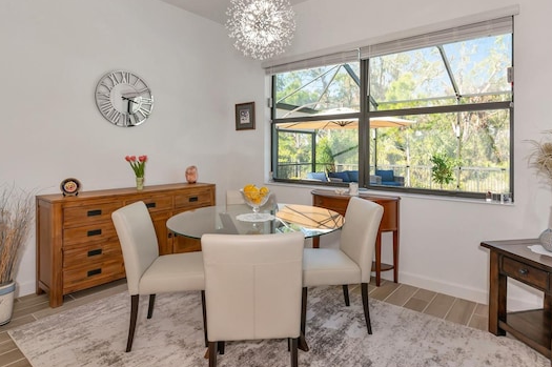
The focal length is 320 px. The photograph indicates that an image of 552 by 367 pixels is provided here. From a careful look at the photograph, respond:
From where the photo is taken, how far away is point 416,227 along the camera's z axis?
2.96m

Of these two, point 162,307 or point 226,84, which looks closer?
point 162,307

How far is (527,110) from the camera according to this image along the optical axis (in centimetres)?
233

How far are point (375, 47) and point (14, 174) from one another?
3.49 metres

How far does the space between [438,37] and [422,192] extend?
1429 mm

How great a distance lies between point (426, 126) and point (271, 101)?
2001 mm

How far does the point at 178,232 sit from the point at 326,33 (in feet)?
9.02

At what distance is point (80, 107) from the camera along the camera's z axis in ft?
10.6

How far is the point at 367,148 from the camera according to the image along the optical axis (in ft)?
11.1

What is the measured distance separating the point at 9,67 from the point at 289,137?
280 centimetres

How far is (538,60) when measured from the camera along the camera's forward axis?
2257 mm

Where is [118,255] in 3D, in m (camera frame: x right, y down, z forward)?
(-1.45, 0.65, 3.09)

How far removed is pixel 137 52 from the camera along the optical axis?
3603 millimetres

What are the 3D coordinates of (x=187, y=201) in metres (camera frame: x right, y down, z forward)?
(-0.97, 0.19, 3.62)

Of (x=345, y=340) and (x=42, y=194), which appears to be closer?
(x=345, y=340)

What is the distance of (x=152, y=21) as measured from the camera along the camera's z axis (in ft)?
12.2

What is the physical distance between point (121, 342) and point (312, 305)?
1.36m

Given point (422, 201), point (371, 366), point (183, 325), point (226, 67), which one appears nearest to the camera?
point (371, 366)

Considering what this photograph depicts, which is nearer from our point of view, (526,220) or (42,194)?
(526,220)

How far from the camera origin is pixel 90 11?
3.22 m

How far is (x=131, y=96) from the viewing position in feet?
11.8

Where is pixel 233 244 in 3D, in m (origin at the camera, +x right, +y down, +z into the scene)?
(-0.18, 0.27, 1.46)

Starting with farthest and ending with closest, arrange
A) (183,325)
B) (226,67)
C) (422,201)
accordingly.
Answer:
(226,67)
(422,201)
(183,325)
